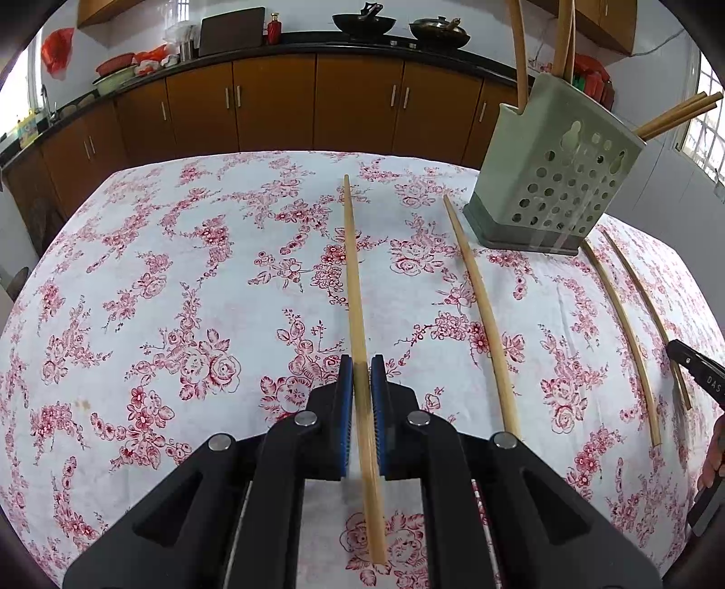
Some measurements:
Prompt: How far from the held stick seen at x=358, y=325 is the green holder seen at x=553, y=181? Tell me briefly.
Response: Approximately 17.3 cm.

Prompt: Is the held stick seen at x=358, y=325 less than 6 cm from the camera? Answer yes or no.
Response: no

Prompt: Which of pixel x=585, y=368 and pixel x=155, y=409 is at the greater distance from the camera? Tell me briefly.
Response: Probably pixel x=585, y=368.

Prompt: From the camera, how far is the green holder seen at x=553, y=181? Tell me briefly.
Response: Close to 15.6 cm.

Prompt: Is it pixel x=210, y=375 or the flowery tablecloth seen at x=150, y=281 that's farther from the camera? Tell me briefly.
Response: the flowery tablecloth seen at x=150, y=281

